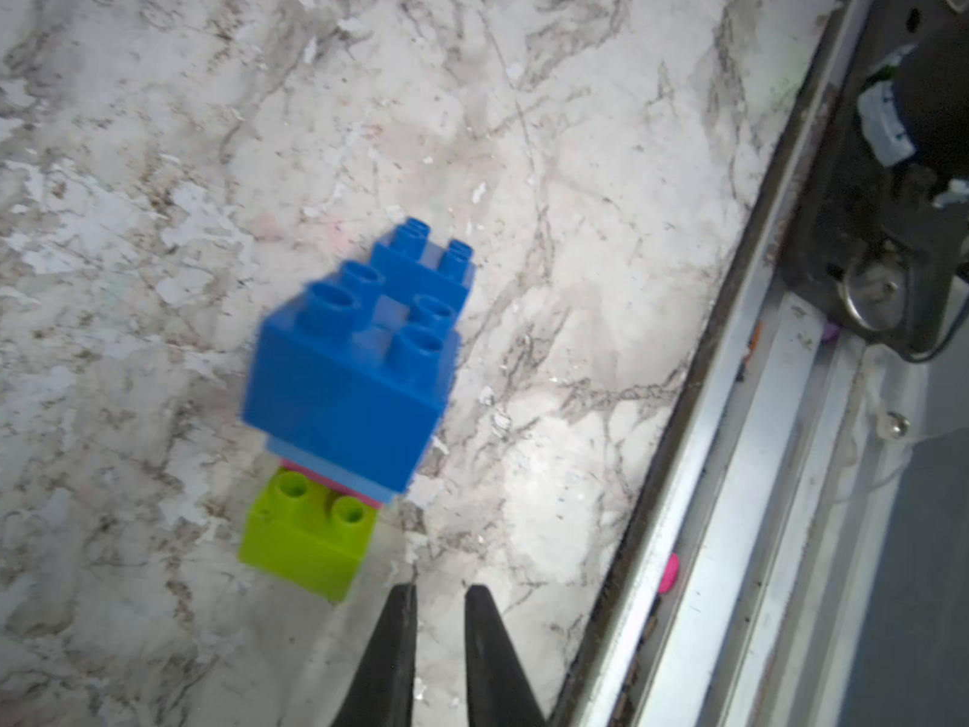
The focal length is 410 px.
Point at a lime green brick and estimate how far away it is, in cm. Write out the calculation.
Location: (304, 548)
Edge pixels: (250, 508), (364, 558)
Span in the image = √((364 - 250)² + (558 - 508)²) = 124 px
True span ≈ 3.1 cm
Distance = focal length · true span / span in the image = 410 · 3.1 / 124 = 10.2 cm
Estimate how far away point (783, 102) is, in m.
0.202
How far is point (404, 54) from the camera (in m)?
0.173
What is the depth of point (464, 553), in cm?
14.4
